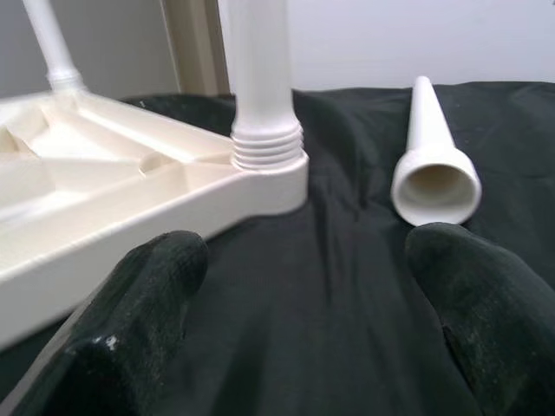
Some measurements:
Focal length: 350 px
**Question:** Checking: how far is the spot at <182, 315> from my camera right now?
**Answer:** ~8 centimetres.

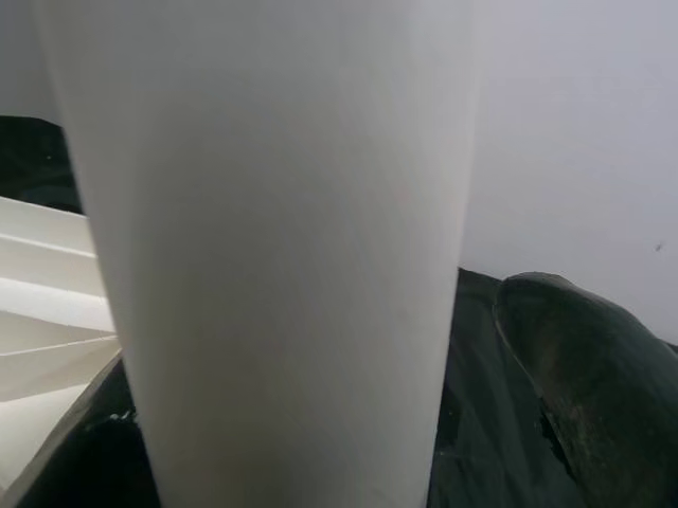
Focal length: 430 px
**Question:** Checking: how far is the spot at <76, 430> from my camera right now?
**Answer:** ~6 centimetres.

